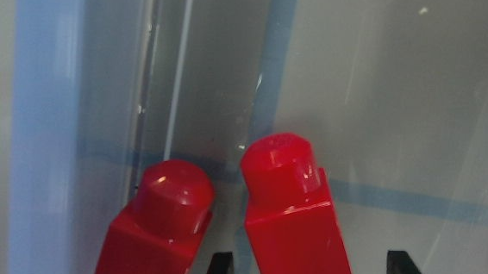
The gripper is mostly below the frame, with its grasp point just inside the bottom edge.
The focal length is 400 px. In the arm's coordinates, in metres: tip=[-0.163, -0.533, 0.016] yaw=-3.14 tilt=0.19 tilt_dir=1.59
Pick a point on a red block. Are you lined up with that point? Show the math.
Red block: pixel (297, 242)
Going straight down, the gripper lands at: (309, 271)
Offset right in the image ≈ -0.006 m
Offset up in the image ≈ 0.024 m
Image right, in the arm's axes = (cos(yaw), sin(yaw)) = (cos(-3.14), sin(-3.14)) = (-1.000, -0.002)
Image up, in the arm's axes = (-sin(yaw), cos(yaw)) = (0.002, -1.000)
Move = offset right × image right + offset up × image up = -0.006 × (-1.000, -0.002) + 0.024 × (0.002, -1.000) = (0.006, -0.024) m
New position = tip + move = (-0.163, -0.533) + (0.006, -0.024) = (-0.157, -0.557) m
Distance to move = √(0.006² + (-0.024)²) = 0.025 m
Lined up (within 0.02 m)? 0.025 ≥ 0.02, so no
